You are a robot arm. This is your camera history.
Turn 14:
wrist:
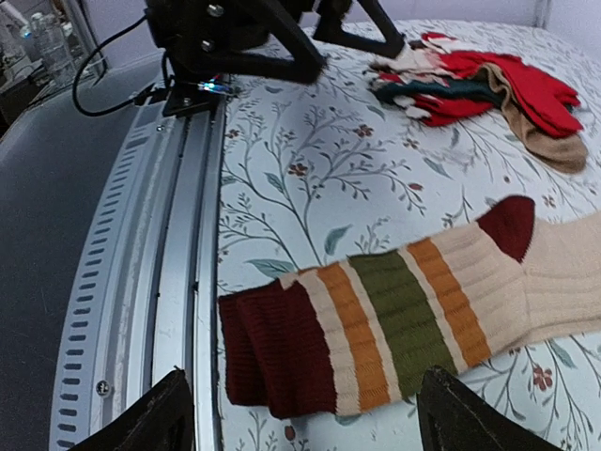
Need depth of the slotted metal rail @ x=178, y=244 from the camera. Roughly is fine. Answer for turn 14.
23 cm
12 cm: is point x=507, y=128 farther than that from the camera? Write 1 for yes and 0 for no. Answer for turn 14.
1
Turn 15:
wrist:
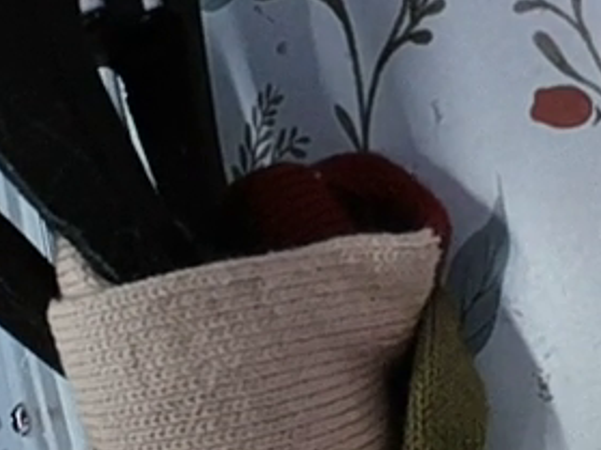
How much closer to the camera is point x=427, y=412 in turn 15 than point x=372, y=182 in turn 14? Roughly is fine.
14 cm
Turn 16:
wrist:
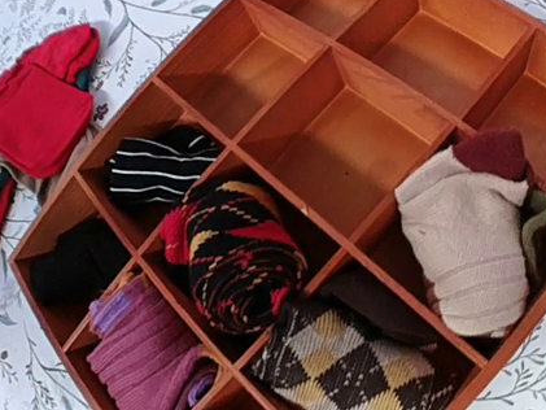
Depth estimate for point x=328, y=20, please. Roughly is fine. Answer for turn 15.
14 cm
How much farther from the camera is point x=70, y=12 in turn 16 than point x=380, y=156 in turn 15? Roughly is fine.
31 cm
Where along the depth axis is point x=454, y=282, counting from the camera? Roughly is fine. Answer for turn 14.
17 cm
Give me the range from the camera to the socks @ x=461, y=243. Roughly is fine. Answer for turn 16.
18 cm
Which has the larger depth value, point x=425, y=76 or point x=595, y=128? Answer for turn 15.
point x=425, y=76
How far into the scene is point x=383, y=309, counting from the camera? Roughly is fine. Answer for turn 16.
19 cm
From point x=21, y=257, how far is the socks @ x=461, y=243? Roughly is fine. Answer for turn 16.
29 cm
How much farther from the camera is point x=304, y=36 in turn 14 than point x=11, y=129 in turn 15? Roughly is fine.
4 cm
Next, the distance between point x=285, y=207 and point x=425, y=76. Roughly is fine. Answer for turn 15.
4 cm
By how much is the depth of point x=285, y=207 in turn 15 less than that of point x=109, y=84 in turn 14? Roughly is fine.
37 cm
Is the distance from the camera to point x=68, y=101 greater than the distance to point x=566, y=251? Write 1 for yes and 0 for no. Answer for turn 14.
1
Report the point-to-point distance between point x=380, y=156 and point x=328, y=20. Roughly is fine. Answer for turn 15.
3 cm
